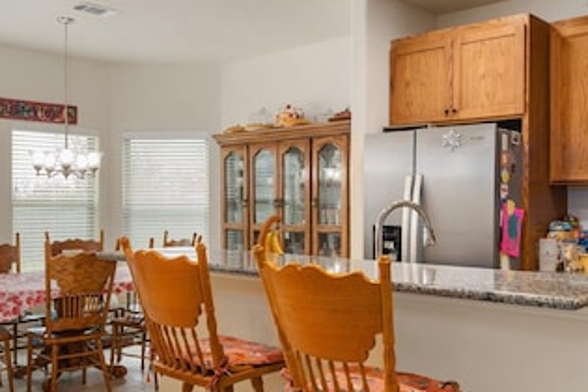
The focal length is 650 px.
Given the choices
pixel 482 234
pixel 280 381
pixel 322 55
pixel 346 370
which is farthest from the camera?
pixel 322 55

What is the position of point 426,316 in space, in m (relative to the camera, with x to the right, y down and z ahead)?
(0.41, 0.37, 1.97)

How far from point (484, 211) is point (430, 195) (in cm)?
34

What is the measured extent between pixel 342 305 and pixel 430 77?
2965 mm

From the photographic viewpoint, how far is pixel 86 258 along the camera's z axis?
163 inches

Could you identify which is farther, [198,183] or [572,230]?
[198,183]

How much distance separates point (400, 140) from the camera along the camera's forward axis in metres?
3.93

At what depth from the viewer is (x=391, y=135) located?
3971mm

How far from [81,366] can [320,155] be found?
7.52 feet

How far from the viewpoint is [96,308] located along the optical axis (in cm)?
439

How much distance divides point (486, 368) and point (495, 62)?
2.46m

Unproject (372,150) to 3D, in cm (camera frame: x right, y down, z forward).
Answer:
(49, -28, 405)

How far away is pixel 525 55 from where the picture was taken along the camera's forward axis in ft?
12.2

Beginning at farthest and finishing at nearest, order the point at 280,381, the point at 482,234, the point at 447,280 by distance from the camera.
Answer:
the point at 482,234 → the point at 280,381 → the point at 447,280

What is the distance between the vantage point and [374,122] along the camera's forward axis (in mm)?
4252

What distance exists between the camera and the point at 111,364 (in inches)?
189

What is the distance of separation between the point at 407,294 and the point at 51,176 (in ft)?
15.1

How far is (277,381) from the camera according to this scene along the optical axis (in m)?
2.43

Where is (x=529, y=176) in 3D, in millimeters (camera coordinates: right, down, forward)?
(1353, -110, 3720)

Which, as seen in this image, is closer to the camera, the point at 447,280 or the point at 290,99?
the point at 447,280

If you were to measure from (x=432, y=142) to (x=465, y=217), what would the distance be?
1.58 feet

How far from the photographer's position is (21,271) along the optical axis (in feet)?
18.2

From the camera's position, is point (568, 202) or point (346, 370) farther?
point (568, 202)
